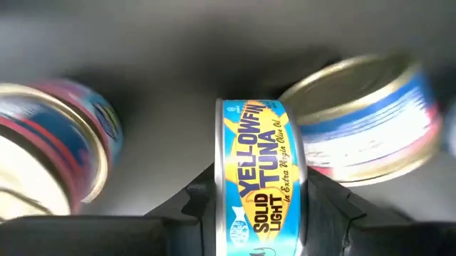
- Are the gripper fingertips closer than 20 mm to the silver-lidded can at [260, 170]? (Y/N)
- N
